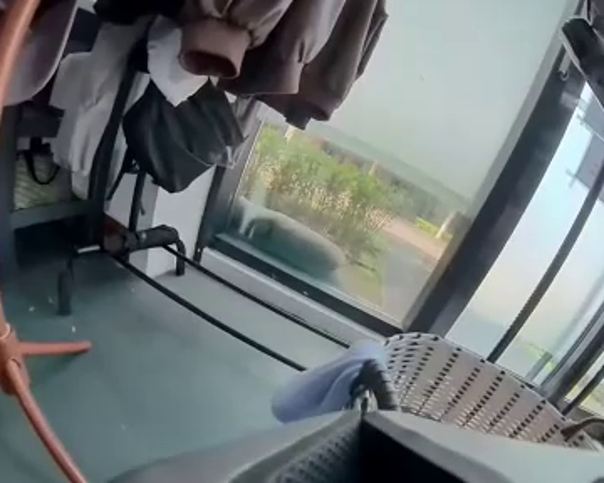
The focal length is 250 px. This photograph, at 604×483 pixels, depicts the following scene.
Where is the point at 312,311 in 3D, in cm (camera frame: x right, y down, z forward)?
(3.7, 26.6, 95.2)

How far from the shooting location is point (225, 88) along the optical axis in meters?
0.462

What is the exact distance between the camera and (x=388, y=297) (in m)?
0.990

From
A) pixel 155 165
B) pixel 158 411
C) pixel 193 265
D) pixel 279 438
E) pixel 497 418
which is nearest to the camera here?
pixel 279 438

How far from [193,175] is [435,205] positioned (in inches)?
31.28

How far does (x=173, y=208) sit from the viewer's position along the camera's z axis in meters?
0.858

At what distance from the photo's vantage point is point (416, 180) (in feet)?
2.830

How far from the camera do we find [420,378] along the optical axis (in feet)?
1.062

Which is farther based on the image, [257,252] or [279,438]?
[257,252]

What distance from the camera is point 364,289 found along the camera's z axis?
102.4cm

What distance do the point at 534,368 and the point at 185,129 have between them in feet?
5.178

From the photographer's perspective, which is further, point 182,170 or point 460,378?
point 182,170

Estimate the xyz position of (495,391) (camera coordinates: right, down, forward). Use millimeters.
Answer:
(292, 226, 270)

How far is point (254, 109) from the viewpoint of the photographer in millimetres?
746

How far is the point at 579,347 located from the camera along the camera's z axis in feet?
2.072

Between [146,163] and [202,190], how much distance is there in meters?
0.376

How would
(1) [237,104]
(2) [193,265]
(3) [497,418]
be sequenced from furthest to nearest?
1. (2) [193,265]
2. (1) [237,104]
3. (3) [497,418]

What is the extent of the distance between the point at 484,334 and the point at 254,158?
48.04 inches

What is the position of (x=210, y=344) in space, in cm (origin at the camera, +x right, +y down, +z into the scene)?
(-27.2, 28.6, 69.2)

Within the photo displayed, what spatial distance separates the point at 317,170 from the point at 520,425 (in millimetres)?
988

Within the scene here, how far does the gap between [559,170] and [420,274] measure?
684 mm

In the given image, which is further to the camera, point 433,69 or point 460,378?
point 433,69

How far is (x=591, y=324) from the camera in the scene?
62.0 cm
